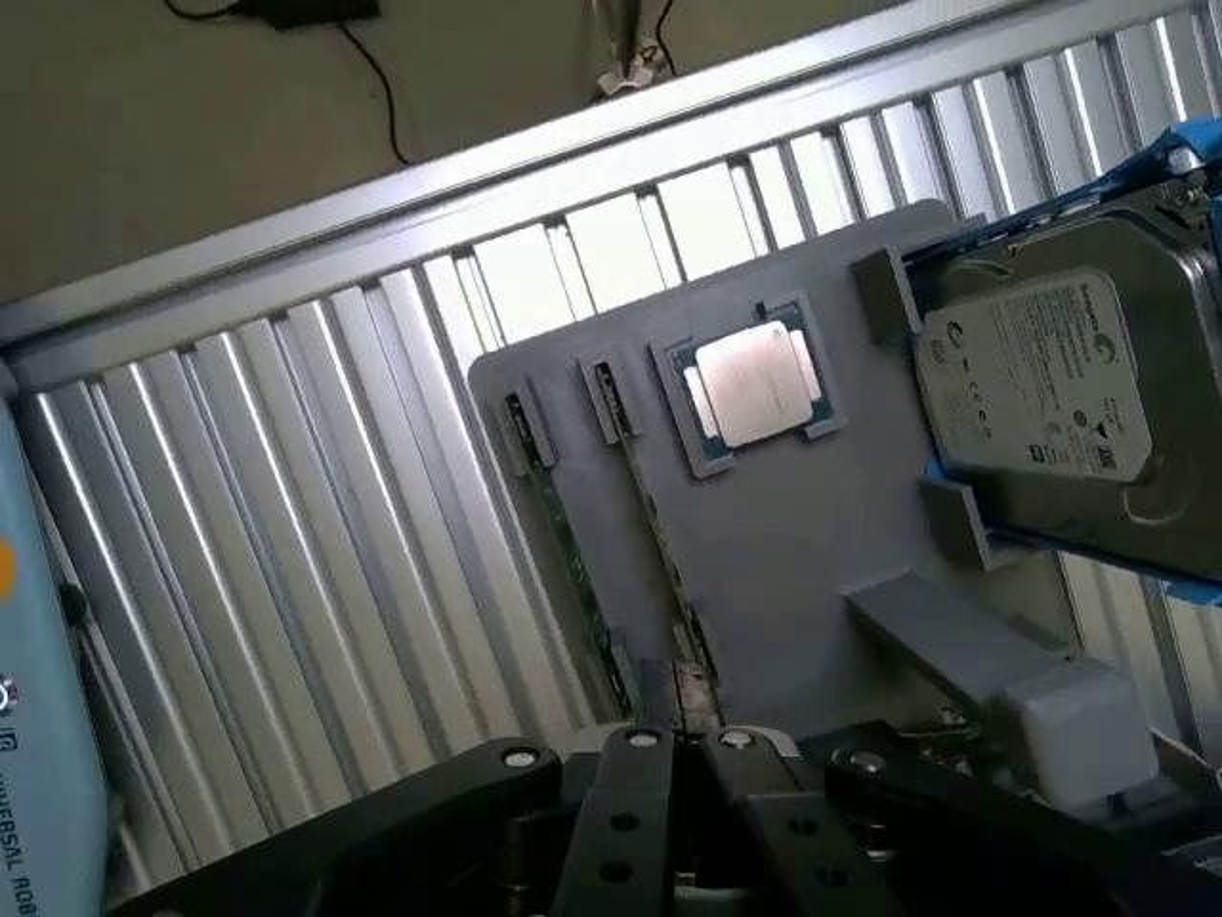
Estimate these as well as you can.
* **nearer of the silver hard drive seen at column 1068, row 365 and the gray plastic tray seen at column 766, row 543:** The silver hard drive
